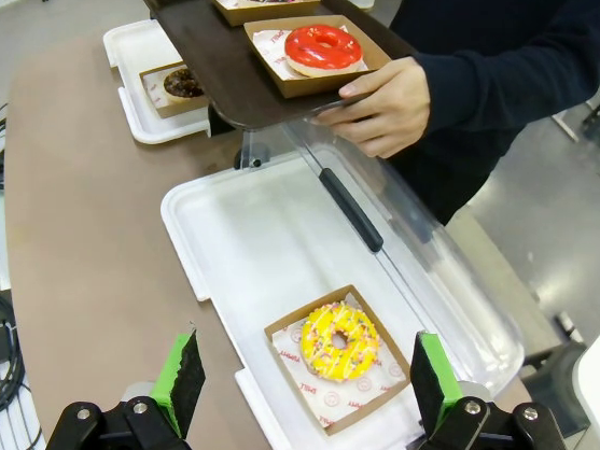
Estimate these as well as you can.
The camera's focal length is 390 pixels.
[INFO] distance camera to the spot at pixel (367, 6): 299.8cm
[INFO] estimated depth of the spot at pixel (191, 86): 67.3cm
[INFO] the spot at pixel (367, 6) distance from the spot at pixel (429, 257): 329.2cm
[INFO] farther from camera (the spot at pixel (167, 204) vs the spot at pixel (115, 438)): the spot at pixel (167, 204)
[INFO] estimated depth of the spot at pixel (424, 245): 37.9cm
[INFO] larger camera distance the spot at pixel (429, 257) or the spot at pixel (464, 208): the spot at pixel (464, 208)
